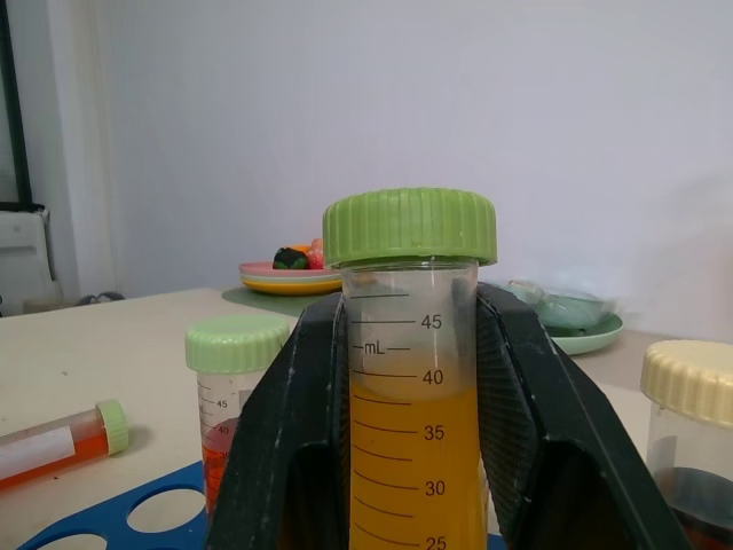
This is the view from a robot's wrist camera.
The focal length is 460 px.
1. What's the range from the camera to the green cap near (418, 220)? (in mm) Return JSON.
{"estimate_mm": 79}
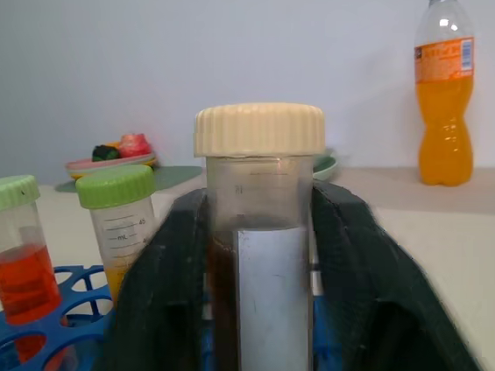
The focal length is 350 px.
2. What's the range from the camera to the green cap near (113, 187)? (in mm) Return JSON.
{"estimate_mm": 142}
